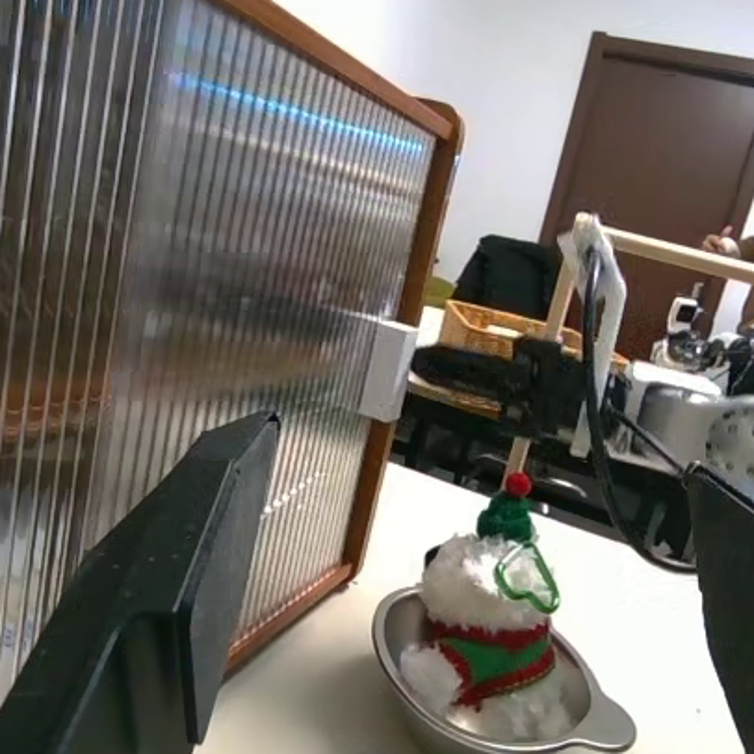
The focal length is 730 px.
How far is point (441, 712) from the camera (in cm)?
36.8
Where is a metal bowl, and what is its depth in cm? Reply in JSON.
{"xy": [606, 727], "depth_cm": 36.8}
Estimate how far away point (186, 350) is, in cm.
27.0
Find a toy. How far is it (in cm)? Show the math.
Location: (481, 671)
Endpoints: (427, 617), (558, 604)
Apparent size = √((558 - 427)² + (617 - 604)²) = 132 px
Physical size ≈ 6.9 cm
Distance = focal length · physical size / apparent size = 730 · 6.9 / 132 = 38.2 cm
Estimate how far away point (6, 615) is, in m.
0.230
